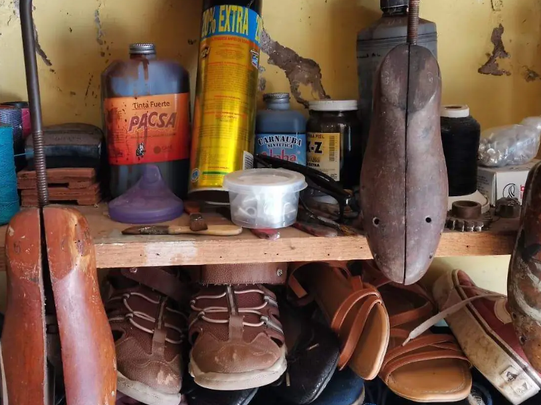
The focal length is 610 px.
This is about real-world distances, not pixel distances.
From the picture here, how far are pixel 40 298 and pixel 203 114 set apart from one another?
1.07ft

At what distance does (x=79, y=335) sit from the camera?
531mm

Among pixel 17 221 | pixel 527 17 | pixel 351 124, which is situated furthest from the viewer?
pixel 527 17

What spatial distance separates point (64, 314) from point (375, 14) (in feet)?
2.07

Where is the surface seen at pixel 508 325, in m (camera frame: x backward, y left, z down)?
(-0.78, -0.30, 0.15)

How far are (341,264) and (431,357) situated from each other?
168mm

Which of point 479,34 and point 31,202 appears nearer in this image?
point 31,202

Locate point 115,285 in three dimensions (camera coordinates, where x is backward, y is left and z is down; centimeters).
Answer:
(-88, 23, 12)

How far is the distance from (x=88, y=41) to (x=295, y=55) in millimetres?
304

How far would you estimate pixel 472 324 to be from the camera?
31.4 inches

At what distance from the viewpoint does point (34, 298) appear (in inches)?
20.5

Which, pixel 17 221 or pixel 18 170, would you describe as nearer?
pixel 17 221

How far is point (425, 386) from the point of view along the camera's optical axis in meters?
0.74

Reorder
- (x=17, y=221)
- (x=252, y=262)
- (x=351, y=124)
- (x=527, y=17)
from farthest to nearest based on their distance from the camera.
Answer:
1. (x=527, y=17)
2. (x=351, y=124)
3. (x=252, y=262)
4. (x=17, y=221)

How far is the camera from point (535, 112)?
97 centimetres

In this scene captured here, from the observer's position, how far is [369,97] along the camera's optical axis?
0.85 m

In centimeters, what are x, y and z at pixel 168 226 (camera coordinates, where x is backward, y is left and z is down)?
(-66, 11, 3)

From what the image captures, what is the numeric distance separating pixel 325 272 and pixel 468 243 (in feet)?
0.77

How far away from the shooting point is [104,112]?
780 millimetres

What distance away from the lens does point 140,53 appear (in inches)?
30.2

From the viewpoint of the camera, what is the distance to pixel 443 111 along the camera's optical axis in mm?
748

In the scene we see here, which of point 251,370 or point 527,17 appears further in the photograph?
point 527,17

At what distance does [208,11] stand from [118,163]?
227 mm
